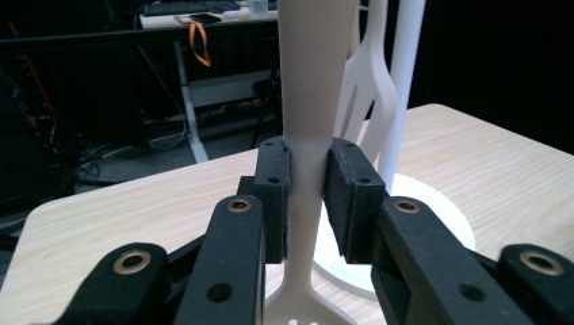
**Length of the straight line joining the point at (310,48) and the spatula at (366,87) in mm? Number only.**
168

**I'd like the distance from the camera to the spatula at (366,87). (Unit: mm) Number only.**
232

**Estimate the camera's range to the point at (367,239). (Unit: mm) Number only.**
86

